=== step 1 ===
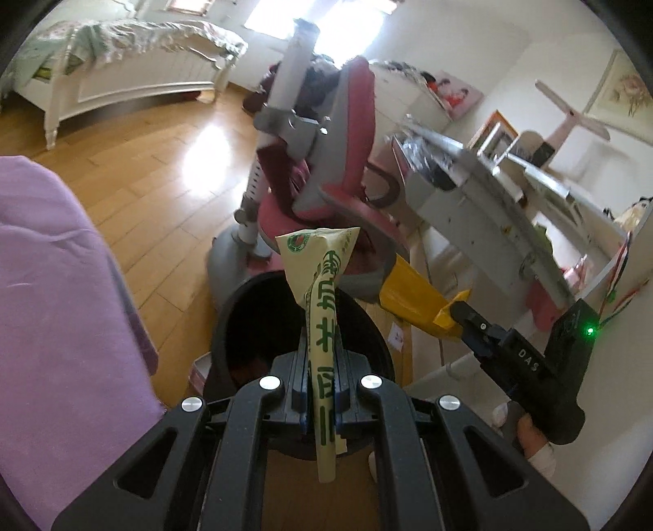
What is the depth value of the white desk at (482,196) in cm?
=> 27.3 cm
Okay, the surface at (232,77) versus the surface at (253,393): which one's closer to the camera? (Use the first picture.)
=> The surface at (253,393)
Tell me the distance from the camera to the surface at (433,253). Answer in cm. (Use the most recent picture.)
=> 127.5 cm
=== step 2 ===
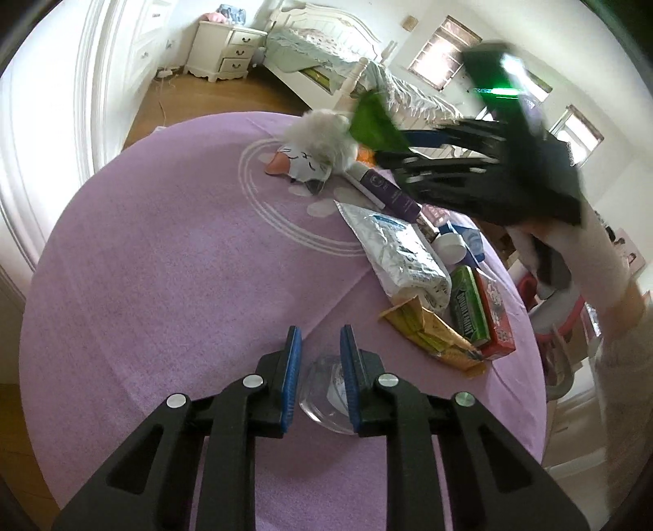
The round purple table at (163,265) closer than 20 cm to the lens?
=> Yes
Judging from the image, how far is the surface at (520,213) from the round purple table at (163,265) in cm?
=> 18.4 cm
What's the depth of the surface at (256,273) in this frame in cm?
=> 13.9 cm
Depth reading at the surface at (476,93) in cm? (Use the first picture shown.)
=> 162.2 cm
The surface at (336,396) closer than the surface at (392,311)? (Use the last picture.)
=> Yes
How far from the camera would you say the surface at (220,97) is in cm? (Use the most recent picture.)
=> 147.0 cm
